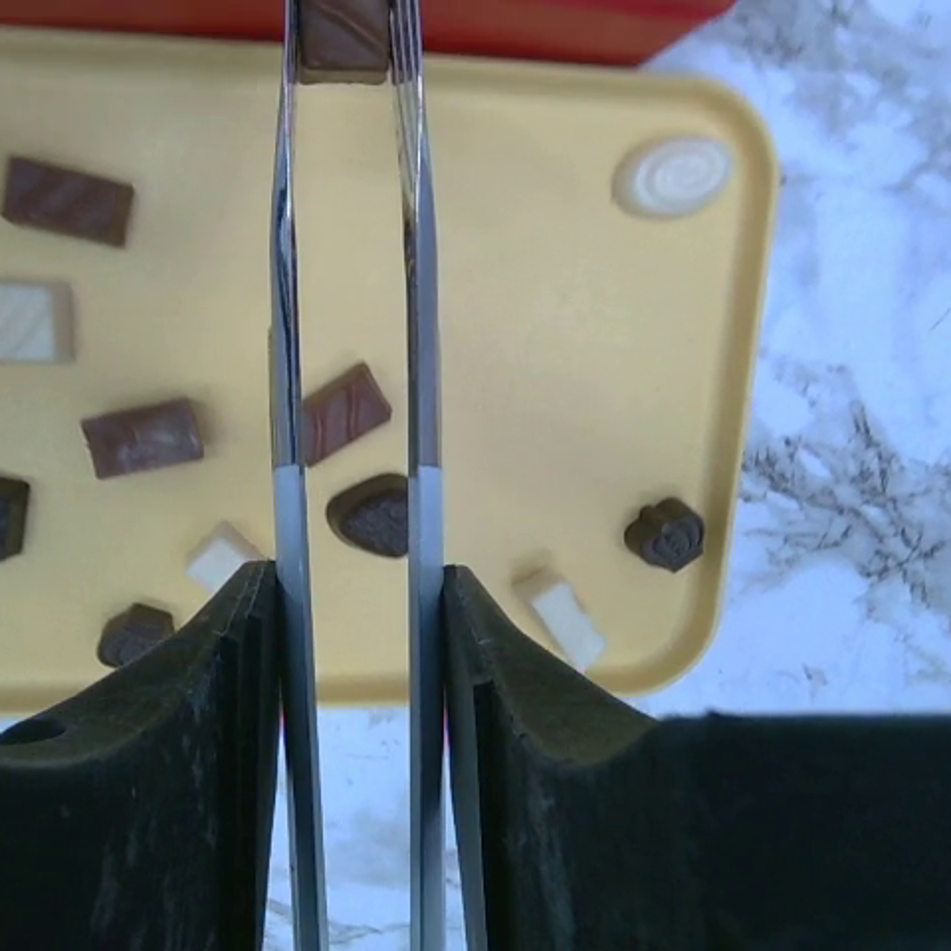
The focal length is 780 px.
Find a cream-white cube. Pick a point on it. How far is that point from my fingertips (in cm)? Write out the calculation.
Where the fingertips would meet: pixel (362, 583), depth ≈ 14.9 cm
Cream-white cube: pixel (22, 316), depth ≈ 23.9 cm
Ahead = object depth - fingertip depth = 23.9 - 14.9 = 9.0 cm
Right of the fingertips ≈ -10.9 cm
Down from the fingertips ≈ -7.1 cm
Distance = sqrt(ahead^2 + right^2 + down^2) = sqrt(9.0^2 + (-10.9)^2 + (-7.1)^2) = 15.8 cm
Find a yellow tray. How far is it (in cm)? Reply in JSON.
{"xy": [599, 325], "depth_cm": 27.6}
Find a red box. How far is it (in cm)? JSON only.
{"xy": [573, 30], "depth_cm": 22.0}
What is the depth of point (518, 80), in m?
0.248
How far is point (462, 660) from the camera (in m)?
0.098
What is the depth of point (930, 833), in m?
0.030
